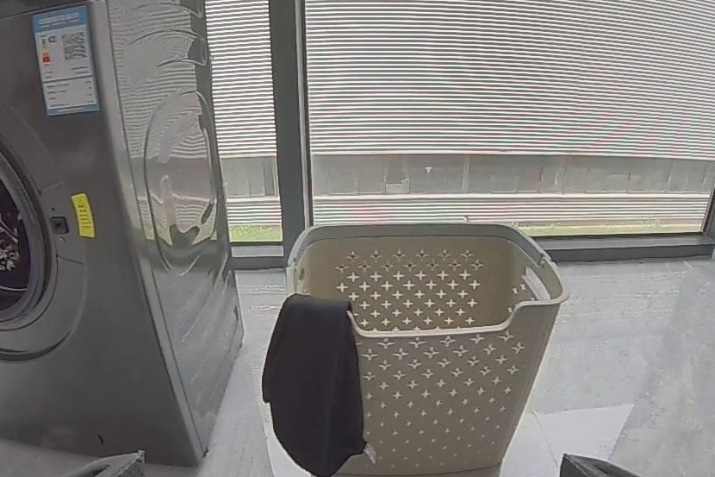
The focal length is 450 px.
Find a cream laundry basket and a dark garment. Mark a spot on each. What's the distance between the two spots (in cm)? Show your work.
Cream laundry basket: at (451, 302), depth ~ 80.8 cm
Dark garment: at (313, 385), depth ~ 52.5 cm
Gap across the image ~ 24.3 cm
Depth gap = 80.8 - 52.5 = 28.3 cm
Distance = sqrt(gap across the image**2 + depth gap**2) = sqrt(24.3**2 + 28.3**2) = 37.3 cm
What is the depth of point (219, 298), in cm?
83.2
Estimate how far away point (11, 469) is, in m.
0.656
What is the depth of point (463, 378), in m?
0.586
